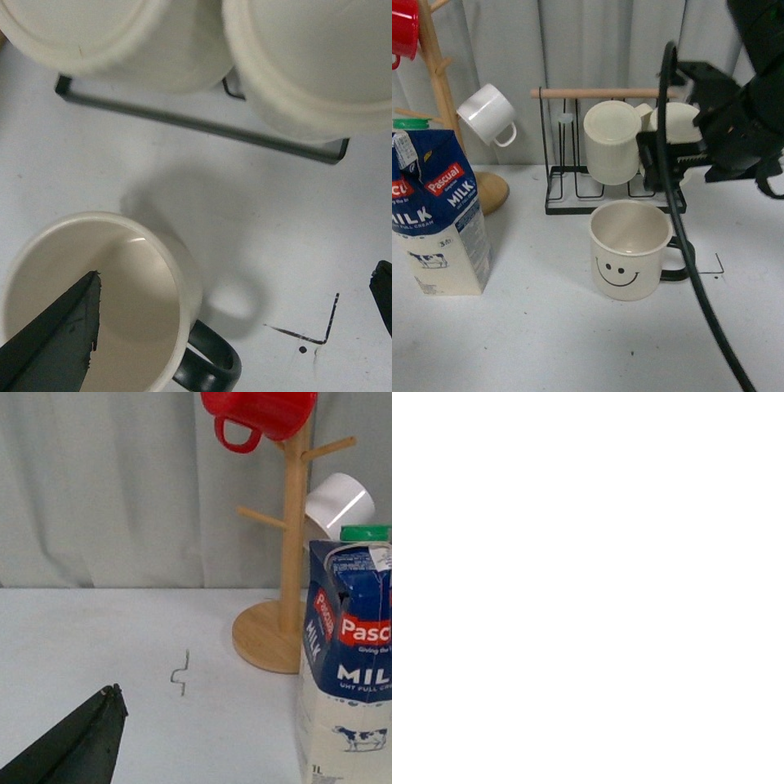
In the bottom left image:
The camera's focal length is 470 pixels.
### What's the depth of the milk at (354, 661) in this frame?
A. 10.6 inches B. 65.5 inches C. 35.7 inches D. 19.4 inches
A.

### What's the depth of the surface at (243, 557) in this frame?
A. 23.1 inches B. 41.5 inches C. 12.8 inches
A.

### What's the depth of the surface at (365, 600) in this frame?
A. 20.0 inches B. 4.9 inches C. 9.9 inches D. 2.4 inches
C.

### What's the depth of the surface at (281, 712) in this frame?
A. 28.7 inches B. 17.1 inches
B.

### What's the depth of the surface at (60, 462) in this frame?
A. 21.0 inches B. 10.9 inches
A.

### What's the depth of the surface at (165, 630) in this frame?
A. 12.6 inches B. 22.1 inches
B.

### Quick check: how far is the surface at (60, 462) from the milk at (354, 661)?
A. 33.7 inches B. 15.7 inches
B.

